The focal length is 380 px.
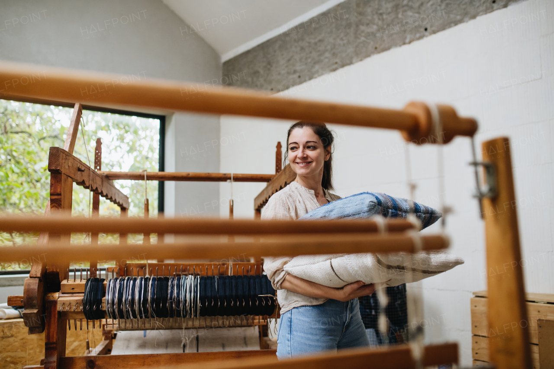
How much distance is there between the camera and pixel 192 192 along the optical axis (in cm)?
438

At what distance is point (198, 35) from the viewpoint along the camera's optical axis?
182 inches

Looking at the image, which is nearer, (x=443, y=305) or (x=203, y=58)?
(x=443, y=305)

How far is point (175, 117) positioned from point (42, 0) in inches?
64.1

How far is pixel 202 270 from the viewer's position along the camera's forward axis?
7.30 ft

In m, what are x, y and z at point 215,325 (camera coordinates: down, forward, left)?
(0.66, 1.81, 0.29)

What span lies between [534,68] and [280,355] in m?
2.14

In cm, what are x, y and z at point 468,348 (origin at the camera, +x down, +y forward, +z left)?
(102, 238, -119)

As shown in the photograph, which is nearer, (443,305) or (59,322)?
(59,322)

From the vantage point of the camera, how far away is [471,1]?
2.53 m

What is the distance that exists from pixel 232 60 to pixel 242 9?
745 mm

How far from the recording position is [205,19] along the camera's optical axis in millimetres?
4391

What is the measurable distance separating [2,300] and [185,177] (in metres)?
2.29

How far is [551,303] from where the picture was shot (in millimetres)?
1792

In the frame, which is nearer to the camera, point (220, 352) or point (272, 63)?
point (220, 352)

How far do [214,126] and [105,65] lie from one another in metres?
1.34

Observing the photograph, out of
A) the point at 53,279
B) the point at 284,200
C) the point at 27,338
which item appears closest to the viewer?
the point at 284,200

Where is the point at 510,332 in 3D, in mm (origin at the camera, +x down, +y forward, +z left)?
(194, 506, -307)

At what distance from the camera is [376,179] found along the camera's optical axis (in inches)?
117

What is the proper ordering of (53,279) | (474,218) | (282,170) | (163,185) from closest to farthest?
(53,279) < (282,170) < (474,218) < (163,185)

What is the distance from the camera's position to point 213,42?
466cm

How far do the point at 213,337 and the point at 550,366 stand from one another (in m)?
1.70

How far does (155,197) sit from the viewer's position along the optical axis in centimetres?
442
